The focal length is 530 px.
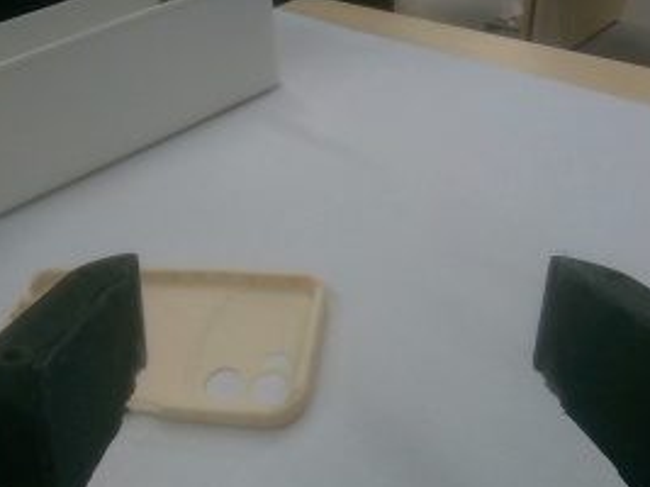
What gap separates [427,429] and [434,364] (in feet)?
0.102

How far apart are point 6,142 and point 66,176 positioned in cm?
4.7

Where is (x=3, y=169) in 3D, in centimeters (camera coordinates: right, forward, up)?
(-21.2, 33.5, 4.9)

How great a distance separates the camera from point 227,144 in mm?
389

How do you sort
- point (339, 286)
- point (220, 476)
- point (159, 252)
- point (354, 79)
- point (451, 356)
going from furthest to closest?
point (354, 79) → point (159, 252) → point (339, 286) → point (451, 356) → point (220, 476)

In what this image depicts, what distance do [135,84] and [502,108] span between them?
0.854 feet

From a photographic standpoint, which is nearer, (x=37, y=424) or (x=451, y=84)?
(x=37, y=424)

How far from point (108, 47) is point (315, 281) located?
216 millimetres

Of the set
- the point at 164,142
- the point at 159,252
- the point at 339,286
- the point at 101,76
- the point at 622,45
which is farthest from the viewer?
the point at 622,45

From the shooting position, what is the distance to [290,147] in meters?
0.377

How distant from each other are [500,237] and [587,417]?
0.207 m

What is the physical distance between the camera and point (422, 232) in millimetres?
295

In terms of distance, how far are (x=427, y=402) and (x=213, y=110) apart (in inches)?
11.51

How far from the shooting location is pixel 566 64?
0.464 m

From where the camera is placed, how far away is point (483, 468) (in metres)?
0.195

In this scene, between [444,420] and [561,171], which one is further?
[561,171]

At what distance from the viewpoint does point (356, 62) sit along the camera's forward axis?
47.1cm

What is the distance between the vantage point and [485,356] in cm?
23.1

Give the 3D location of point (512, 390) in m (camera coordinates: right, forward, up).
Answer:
(0.076, 0.218, -0.060)

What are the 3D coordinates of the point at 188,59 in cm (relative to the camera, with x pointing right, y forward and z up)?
(-10.0, 38.1, 13.4)

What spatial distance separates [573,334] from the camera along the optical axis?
91mm

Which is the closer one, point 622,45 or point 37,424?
point 37,424

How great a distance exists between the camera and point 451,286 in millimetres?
263
